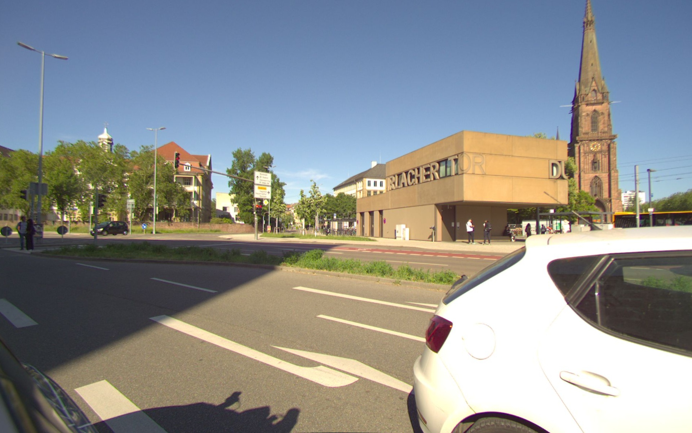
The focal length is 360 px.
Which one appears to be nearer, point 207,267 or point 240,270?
point 240,270

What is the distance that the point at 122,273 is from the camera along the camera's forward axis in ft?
34.1

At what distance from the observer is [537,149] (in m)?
26.1

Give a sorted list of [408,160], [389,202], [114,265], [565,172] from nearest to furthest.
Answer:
[114,265]
[565,172]
[408,160]
[389,202]

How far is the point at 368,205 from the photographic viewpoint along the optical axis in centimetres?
4102

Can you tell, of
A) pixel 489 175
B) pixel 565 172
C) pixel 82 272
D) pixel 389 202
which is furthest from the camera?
pixel 389 202

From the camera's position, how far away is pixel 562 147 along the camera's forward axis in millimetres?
26627

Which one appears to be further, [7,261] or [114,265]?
[7,261]

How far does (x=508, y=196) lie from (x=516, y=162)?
2500 millimetres

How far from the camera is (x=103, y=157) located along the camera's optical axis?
75851 millimetres

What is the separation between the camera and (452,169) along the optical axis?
2549 centimetres

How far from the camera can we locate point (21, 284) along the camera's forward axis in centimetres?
876

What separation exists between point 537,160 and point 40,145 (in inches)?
1322

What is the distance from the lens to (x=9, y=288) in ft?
26.9

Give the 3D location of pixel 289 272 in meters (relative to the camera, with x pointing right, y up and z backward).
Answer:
(-1.43, -1.57, -10.11)

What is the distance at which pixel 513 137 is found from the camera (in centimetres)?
2550

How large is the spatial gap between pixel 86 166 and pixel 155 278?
79237 mm

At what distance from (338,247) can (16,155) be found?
273 feet

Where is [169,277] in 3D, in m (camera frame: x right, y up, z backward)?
(-4.54, -1.60, -9.57)

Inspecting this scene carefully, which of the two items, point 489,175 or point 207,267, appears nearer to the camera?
point 207,267

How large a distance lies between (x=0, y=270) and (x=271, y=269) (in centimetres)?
873

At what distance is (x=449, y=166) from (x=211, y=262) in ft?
63.7

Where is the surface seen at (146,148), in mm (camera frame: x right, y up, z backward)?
(-42744, 14290, -79264)
